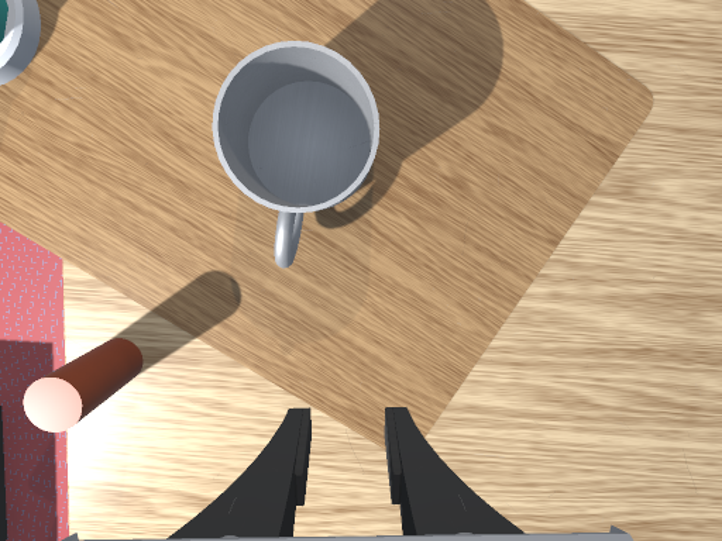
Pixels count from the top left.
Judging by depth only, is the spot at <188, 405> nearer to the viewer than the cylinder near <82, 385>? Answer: No.
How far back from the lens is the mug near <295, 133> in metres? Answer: 0.331
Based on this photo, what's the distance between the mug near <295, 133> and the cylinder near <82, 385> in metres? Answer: 0.208
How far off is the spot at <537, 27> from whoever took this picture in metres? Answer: 0.326
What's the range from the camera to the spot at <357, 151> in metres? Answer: 0.333
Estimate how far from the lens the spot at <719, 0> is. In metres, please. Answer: 0.325
